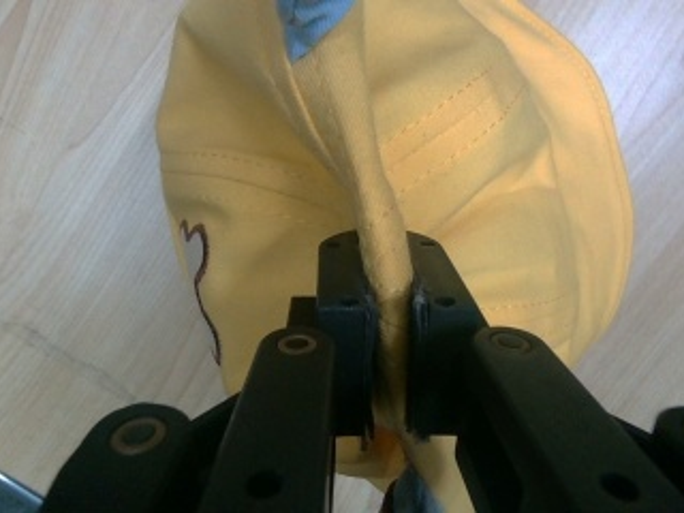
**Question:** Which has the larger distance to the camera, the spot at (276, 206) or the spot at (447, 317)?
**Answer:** the spot at (276, 206)

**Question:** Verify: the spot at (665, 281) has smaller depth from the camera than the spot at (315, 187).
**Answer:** no

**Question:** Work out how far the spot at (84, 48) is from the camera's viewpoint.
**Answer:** ~22.1 centimeters

